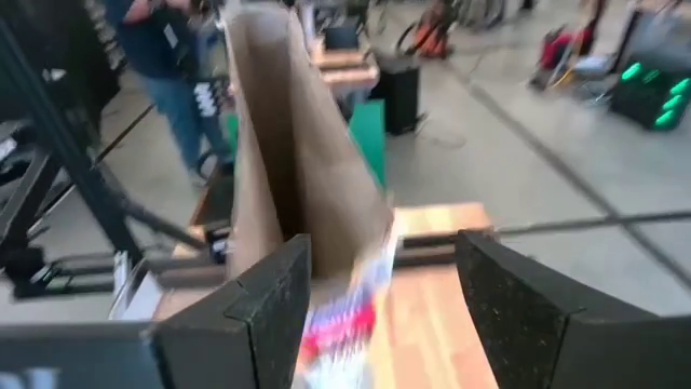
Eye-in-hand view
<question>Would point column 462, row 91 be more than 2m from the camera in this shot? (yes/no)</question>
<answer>yes</answer>
